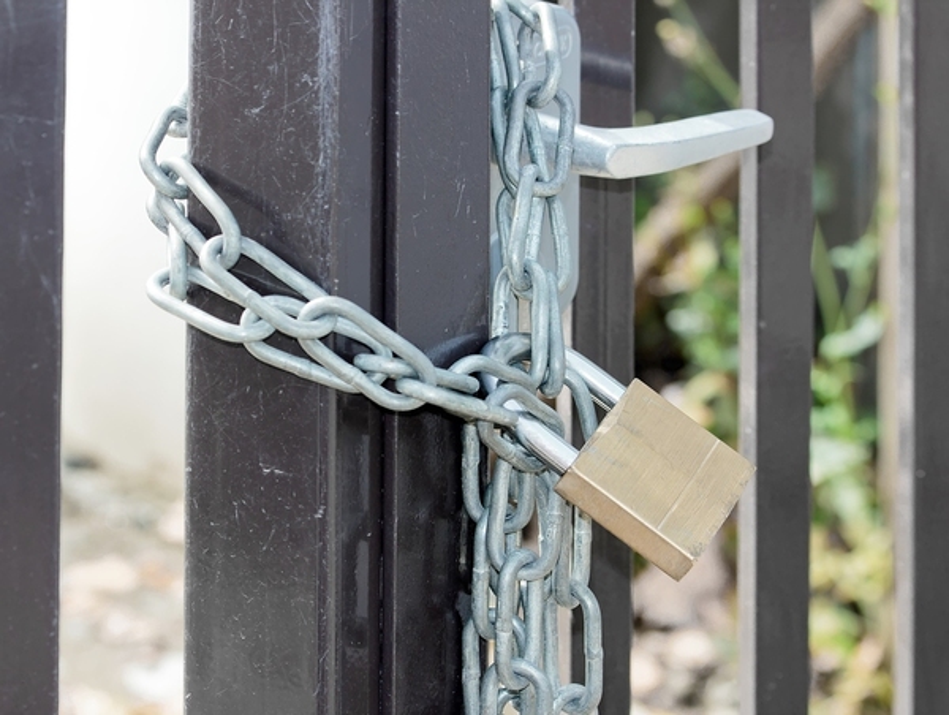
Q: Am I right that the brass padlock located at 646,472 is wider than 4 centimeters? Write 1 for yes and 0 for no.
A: 1
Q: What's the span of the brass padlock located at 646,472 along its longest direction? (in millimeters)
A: That's around 90 millimeters.
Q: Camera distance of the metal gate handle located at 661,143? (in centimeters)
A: The metal gate handle located at 661,143 sits about 69.9 centimeters away.
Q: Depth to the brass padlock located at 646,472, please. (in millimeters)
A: I'd say 618 millimeters.
